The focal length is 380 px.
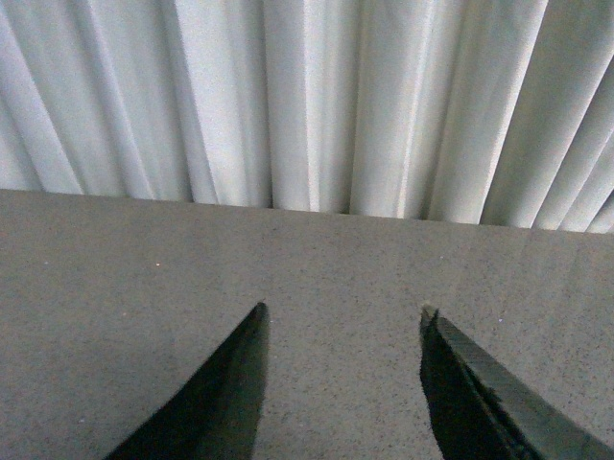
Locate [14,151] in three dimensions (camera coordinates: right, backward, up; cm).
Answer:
(-49.2, -63.9, 14.1)

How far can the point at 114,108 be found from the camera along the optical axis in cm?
56.0

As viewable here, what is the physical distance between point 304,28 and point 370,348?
38.5 centimetres

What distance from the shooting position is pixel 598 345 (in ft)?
1.356

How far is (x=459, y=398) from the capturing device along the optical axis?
0.076 m

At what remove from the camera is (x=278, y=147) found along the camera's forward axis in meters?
0.582

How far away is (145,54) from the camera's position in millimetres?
531

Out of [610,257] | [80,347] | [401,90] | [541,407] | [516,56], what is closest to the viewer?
[541,407]

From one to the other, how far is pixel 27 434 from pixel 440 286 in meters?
0.450

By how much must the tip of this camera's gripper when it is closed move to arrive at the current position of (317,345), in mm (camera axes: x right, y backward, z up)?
(2, -299, -94)

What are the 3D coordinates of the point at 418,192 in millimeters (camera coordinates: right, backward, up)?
(182, -621, 71)

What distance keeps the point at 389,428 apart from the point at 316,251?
0.270m

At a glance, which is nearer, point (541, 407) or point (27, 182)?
point (541, 407)

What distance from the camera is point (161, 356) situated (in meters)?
0.384

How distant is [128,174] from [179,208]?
100mm

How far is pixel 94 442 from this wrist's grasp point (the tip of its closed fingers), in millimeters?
313

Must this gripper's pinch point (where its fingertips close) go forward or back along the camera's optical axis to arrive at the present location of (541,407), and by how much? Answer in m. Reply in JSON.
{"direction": "back", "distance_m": 0.037}

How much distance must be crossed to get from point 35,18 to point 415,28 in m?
0.502

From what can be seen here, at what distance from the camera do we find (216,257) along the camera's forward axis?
0.530 metres

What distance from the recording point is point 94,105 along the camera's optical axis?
585 millimetres

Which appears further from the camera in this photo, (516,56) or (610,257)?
(610,257)

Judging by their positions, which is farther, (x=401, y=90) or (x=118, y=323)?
(x=401, y=90)

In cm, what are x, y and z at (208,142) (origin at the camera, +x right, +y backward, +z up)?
(-14.6, -56.9, 13.9)

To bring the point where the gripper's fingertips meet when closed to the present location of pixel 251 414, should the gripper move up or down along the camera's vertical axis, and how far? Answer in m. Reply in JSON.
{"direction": "down", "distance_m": 0.018}

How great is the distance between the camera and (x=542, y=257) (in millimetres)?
553

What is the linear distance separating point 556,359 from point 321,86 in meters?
0.439

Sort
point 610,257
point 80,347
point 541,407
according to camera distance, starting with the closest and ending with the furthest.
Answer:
1. point 541,407
2. point 80,347
3. point 610,257
